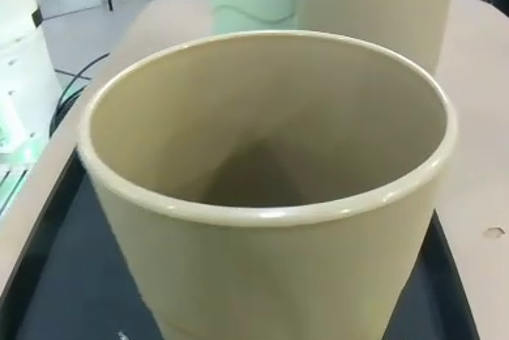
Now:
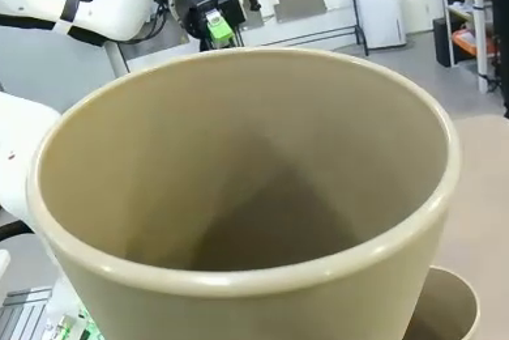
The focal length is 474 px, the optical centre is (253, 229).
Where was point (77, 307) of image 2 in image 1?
out of view
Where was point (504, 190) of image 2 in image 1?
[481, 43]
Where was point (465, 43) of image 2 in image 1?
hidden
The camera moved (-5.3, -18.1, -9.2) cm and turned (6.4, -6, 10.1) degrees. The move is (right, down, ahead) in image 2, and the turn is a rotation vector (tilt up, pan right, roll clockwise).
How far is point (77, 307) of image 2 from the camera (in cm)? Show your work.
Same point in image 1: out of view, so can't triangulate
Depth by eye ~ 75.0 cm
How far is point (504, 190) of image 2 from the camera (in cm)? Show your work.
Same point in image 1: (481, 43)
Lens distortion: too large to triangulate
Depth by eye ~ 62.9 cm
